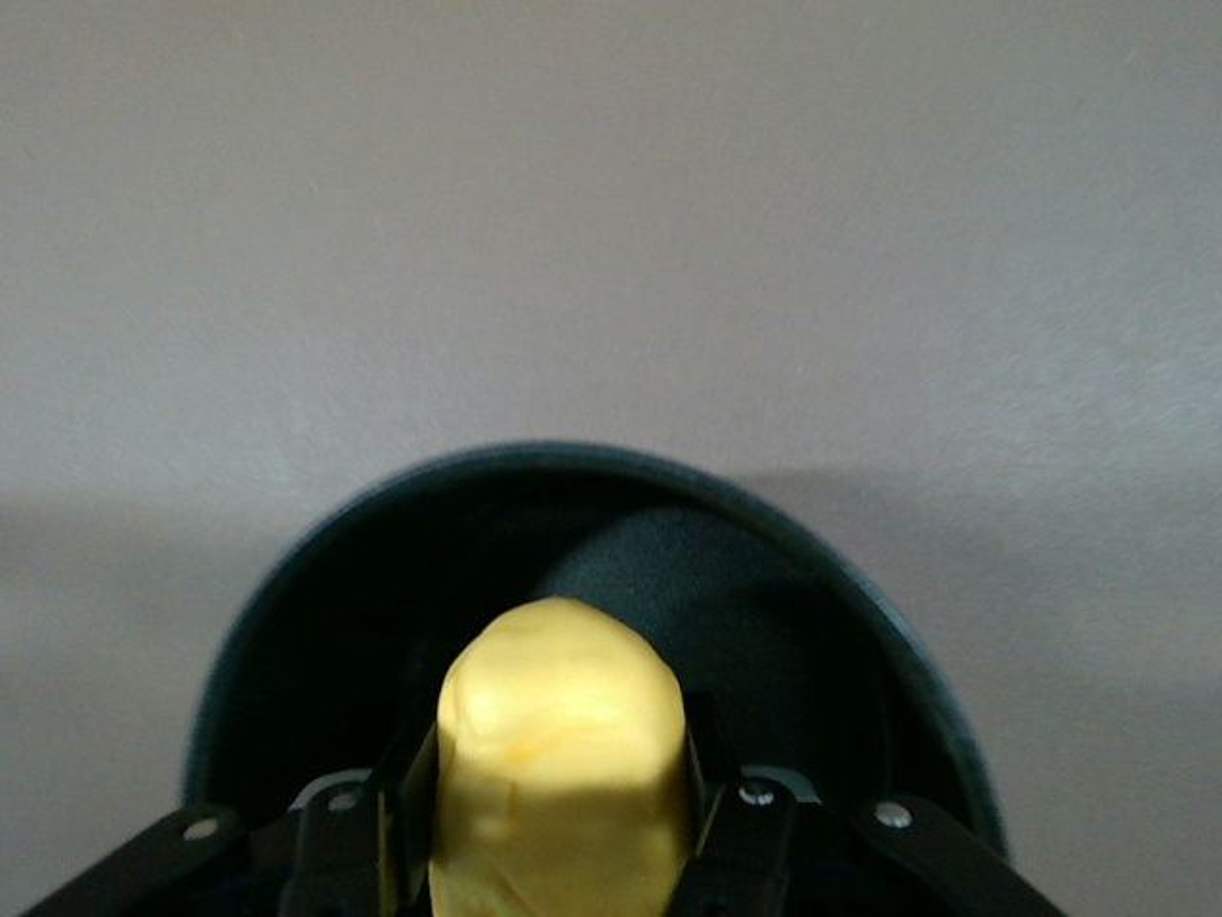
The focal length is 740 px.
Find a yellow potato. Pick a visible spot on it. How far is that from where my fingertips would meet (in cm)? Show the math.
Where the fingertips would meet: at (567, 730), depth ≈ 16.4 cm
Yellow potato: at (562, 784), depth ≈ 12.6 cm
Ahead = object depth − fingertip depth = 12.6 − 16.4 = -3.8 cm
Right of the fingertips ≈ 0.2 cm
Down from the fingertips ≈ -0.5 cm
Distance = √(ahead² + right² + down²) = √((-3.8)² + 0.2² + (-0.5)²) = 3.8 cm
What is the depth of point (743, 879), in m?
0.088
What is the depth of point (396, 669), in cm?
21.7
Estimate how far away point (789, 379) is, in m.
0.218
